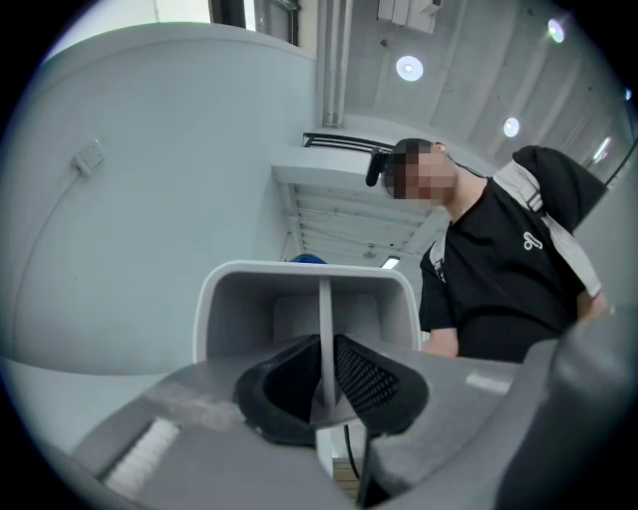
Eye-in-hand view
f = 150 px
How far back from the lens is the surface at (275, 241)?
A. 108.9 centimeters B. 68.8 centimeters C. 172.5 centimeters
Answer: C. 172.5 centimeters
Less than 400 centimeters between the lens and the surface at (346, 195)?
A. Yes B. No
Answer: A. Yes
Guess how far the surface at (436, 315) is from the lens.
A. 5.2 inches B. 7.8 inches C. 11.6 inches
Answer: C. 11.6 inches
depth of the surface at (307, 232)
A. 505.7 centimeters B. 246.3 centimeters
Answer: B. 246.3 centimeters
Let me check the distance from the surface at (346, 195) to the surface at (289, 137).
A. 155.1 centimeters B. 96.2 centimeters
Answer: B. 96.2 centimeters
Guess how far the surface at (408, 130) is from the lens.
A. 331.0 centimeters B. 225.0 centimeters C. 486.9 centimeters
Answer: B. 225.0 centimeters
